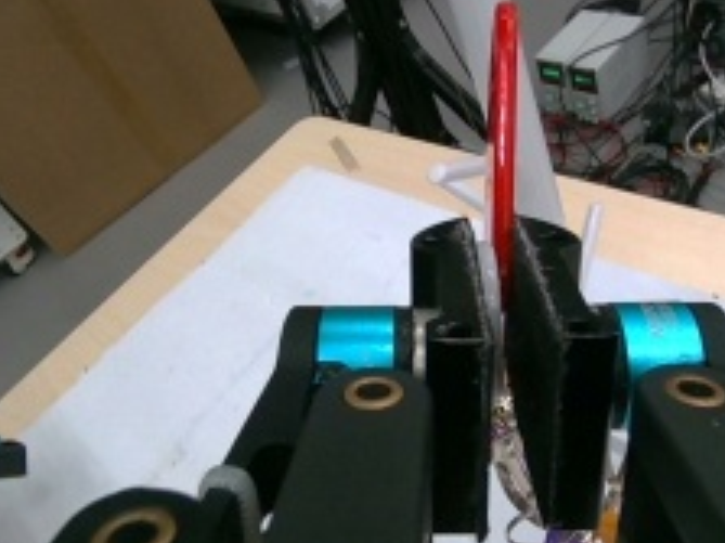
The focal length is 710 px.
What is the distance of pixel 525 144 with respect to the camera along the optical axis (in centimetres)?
26.5

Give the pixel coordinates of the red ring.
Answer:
(505, 134)

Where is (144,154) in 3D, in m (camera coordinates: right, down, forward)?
(-0.579, -0.315, 1.934)

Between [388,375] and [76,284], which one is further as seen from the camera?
[76,284]

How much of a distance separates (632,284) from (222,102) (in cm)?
176.3

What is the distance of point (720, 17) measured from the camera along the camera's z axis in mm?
1414

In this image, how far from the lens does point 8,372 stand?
5.499 ft

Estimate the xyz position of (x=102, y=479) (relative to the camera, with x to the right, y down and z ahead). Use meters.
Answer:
(-0.177, 0.142, 0.502)

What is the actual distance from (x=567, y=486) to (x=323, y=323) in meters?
0.035

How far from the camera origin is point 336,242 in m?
0.578

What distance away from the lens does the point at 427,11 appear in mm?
2171

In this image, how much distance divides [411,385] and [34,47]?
1.839m

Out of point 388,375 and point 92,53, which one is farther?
point 92,53

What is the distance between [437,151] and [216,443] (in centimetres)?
31.6

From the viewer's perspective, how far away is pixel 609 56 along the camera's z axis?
1.421 m

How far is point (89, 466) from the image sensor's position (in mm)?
516

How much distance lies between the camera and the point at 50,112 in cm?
173.6

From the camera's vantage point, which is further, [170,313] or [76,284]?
[76,284]
